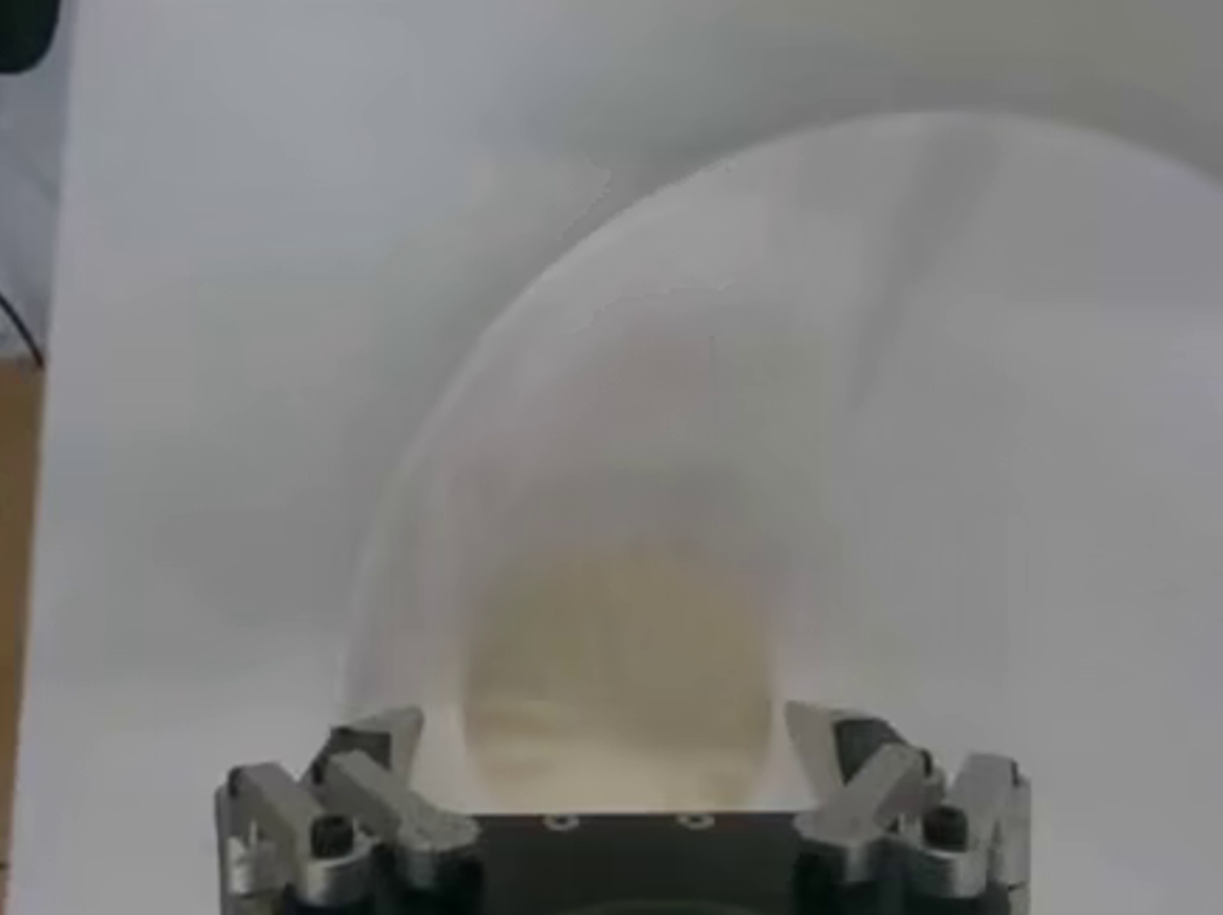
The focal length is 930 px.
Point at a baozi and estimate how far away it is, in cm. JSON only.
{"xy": [608, 642], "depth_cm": 24.9}
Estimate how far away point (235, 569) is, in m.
0.249
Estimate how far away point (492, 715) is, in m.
0.246
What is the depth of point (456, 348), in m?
0.248
